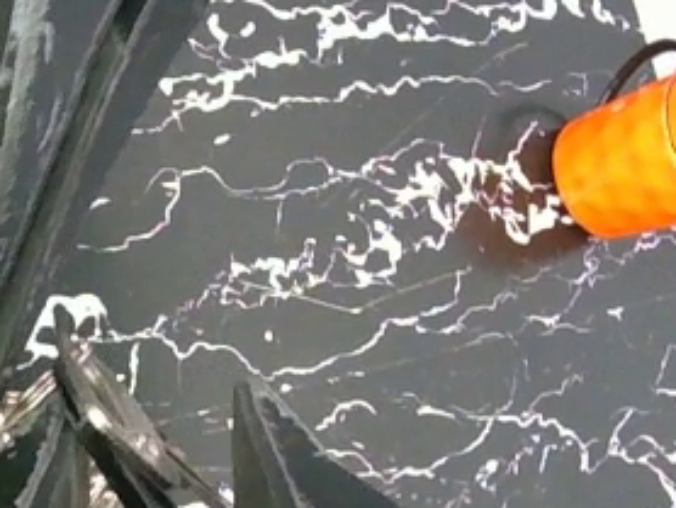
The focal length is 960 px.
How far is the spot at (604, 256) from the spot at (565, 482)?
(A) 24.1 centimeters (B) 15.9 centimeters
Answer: (B) 15.9 centimeters
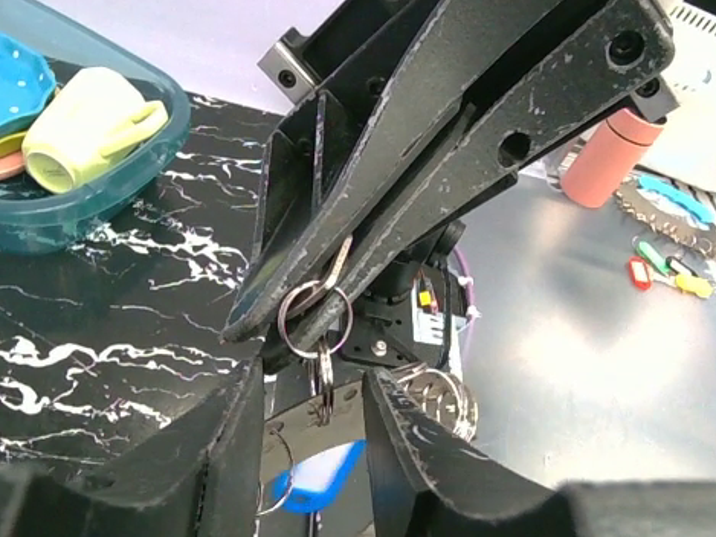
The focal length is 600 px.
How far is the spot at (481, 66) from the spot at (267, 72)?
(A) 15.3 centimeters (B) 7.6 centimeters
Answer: (B) 7.6 centimeters
